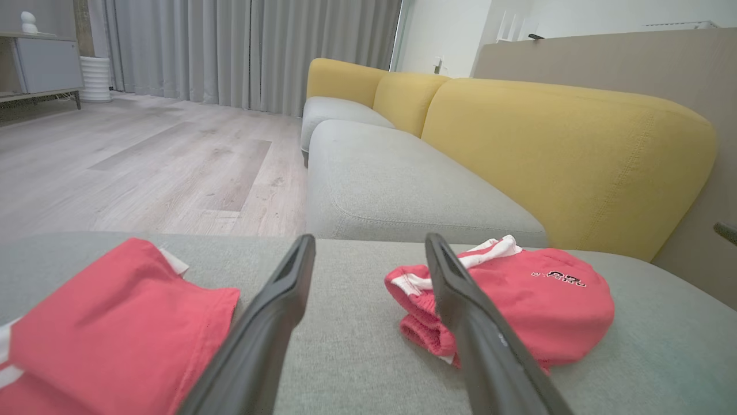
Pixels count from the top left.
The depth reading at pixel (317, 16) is 296 cm.
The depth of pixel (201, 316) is 18 cm.
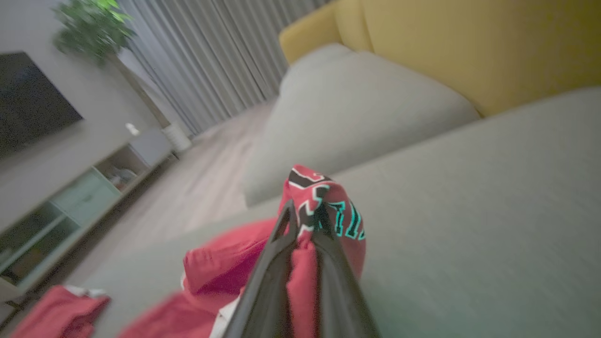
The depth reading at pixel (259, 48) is 313 cm.
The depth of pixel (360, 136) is 49 cm.
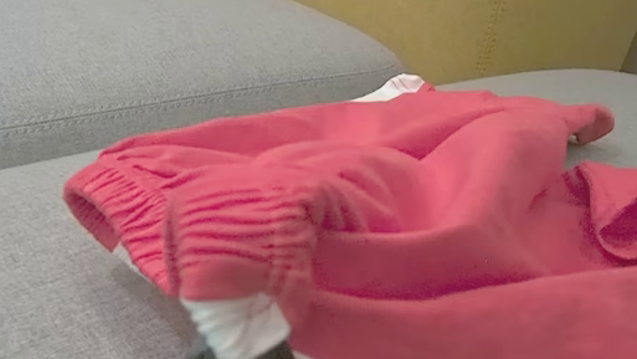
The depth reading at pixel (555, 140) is 24 cm.
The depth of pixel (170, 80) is 53 cm.
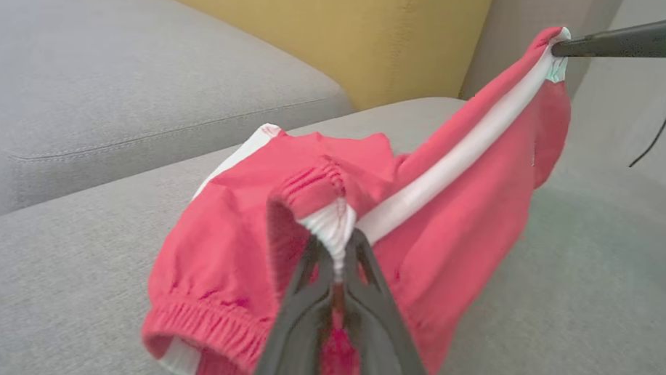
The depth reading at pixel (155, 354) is 16 cm.
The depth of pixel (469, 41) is 78 cm.
